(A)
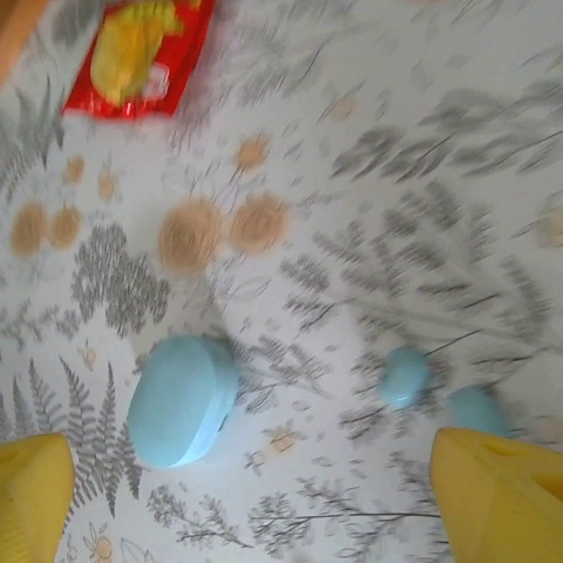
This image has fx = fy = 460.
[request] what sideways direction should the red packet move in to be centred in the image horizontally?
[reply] Right.
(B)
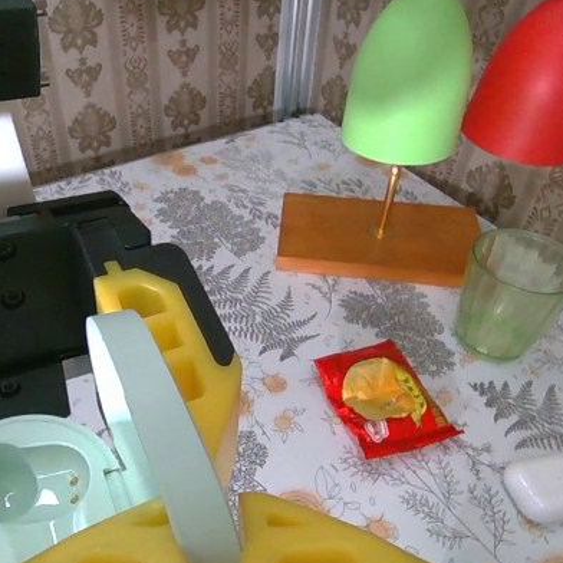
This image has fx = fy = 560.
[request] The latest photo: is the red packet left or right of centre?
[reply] Right.
